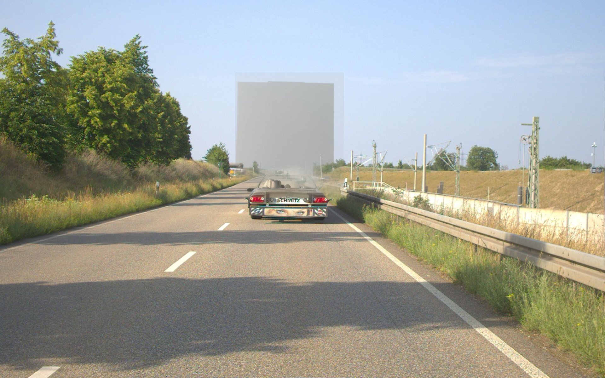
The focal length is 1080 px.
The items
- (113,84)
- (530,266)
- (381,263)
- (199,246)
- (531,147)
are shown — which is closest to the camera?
(530,266)

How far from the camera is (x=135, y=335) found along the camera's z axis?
10066 mm

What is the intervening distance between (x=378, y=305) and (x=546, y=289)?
6.78 feet

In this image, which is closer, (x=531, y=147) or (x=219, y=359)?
(x=219, y=359)

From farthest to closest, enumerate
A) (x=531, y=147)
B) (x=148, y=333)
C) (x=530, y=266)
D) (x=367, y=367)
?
(x=531, y=147) → (x=530, y=266) → (x=148, y=333) → (x=367, y=367)

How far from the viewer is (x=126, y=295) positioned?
1309 cm

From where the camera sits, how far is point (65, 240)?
23.8 m

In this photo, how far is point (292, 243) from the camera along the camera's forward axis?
23612 mm

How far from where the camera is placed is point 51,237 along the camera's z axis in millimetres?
24890

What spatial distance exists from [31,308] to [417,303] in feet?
14.6

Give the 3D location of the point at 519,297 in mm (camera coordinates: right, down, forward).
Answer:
(2266, 1155, 11151)

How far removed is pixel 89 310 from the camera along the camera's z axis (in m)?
11.7

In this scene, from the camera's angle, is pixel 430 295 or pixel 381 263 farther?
pixel 381 263

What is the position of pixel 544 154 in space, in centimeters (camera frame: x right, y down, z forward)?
(1610, -202, 7120)

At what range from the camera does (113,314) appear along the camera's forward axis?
37.5ft

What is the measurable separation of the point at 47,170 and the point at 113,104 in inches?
671

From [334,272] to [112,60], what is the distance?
4761cm

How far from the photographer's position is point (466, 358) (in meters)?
9.05

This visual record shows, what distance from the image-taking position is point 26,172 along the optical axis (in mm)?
42145

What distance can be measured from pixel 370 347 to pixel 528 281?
261 centimetres

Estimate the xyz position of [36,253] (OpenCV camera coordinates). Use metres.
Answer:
(-4.89, 1.26, 19.99)

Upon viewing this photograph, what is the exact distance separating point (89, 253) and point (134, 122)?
41998mm

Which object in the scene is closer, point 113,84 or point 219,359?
point 219,359
